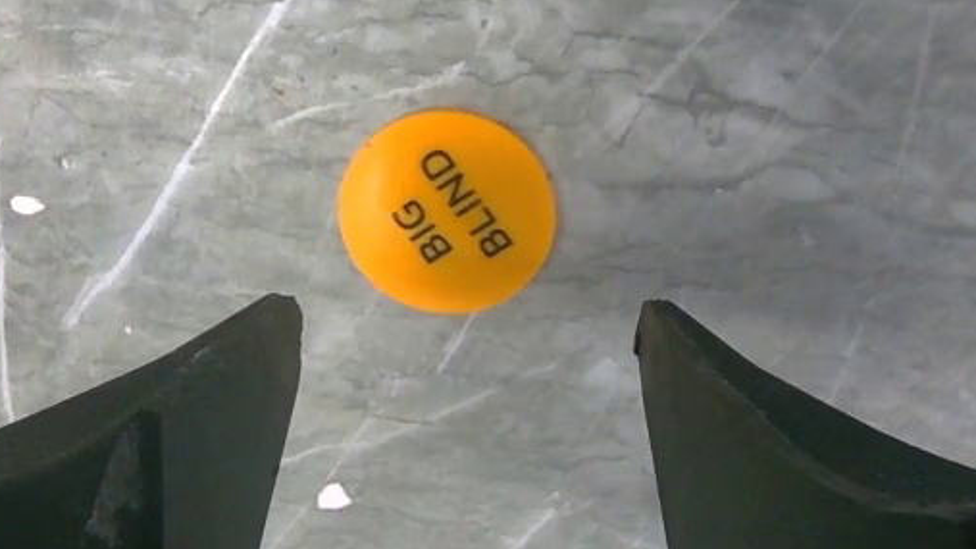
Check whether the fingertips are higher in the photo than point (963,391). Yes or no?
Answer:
Yes
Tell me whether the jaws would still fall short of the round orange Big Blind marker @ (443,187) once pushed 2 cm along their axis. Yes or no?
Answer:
Yes
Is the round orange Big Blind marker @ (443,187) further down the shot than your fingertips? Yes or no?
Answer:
No
